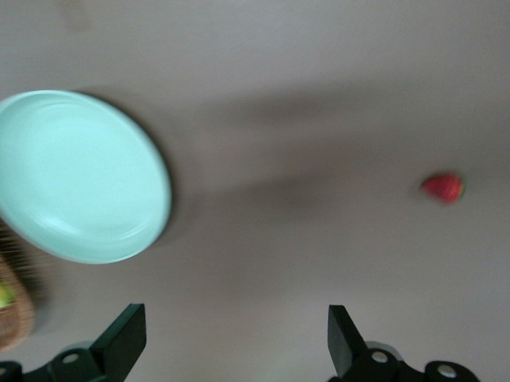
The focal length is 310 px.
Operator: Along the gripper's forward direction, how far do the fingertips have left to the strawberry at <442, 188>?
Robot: 15.2 cm
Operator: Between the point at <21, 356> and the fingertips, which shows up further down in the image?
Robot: The point at <21, 356>
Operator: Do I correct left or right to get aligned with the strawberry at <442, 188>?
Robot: Right
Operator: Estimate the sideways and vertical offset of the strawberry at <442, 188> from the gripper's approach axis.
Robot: Right 19.8 cm and up 5.6 cm
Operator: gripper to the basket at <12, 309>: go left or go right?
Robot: Left
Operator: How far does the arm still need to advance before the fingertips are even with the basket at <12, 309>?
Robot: 24.6 cm
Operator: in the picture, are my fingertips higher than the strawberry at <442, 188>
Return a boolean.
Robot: False
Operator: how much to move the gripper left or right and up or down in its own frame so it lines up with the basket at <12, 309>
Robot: Left 32.6 cm and down 11.9 cm
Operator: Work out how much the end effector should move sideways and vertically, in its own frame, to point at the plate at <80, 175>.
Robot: Left 18.9 cm and up 6.7 cm
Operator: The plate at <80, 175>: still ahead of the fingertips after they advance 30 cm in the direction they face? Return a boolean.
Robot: False
